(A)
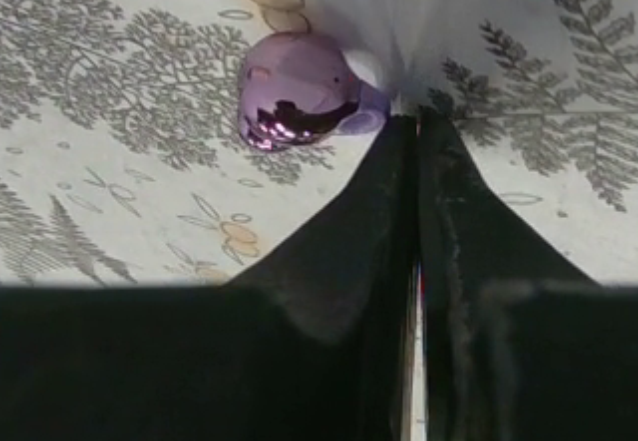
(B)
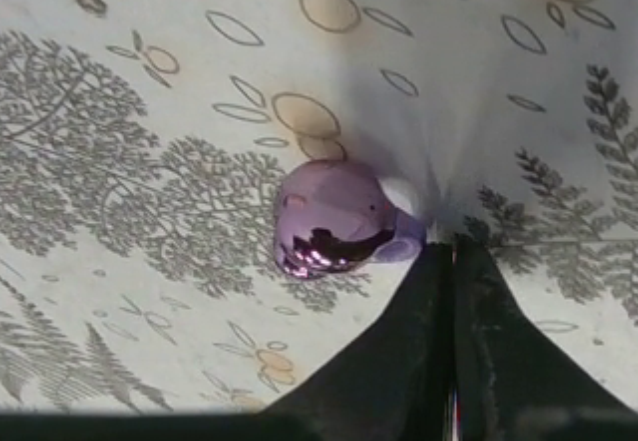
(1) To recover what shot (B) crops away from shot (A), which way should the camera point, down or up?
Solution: down
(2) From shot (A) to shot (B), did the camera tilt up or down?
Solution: up
